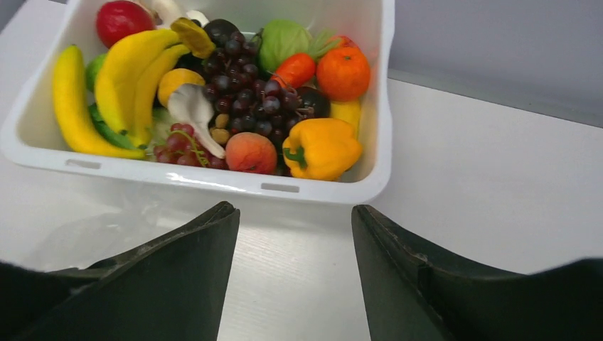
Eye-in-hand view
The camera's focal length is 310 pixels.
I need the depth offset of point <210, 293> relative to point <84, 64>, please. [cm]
-29.3cm

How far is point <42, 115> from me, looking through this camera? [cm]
35.7cm

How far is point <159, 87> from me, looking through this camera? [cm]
39.1cm

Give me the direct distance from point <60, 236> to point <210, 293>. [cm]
45.6cm

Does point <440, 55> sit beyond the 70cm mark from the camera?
no

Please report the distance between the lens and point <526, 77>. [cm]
48.6cm

